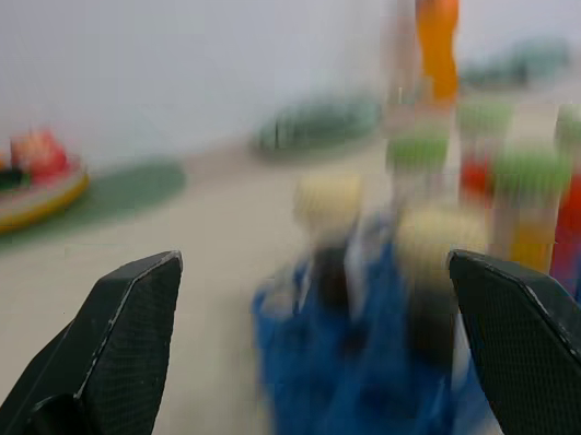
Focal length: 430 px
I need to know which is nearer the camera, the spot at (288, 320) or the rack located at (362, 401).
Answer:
the rack located at (362, 401)
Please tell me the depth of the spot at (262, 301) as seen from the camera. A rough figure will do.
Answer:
0.25 meters
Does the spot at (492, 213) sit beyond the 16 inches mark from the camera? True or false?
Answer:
false
